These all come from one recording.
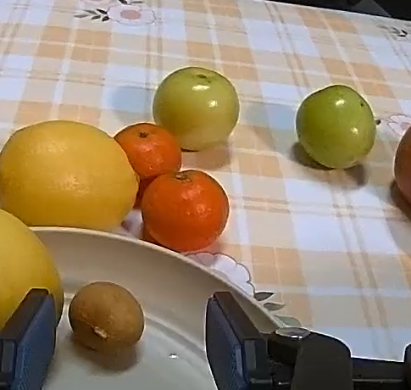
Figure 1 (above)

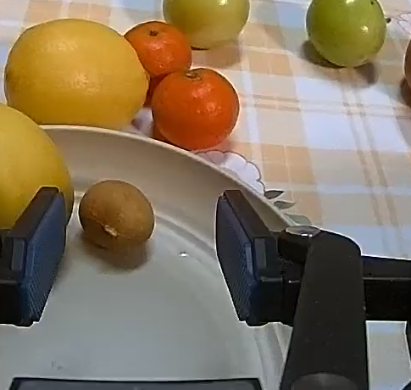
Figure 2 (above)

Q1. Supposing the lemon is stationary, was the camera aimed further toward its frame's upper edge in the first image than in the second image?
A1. yes

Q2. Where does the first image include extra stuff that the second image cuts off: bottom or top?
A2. top

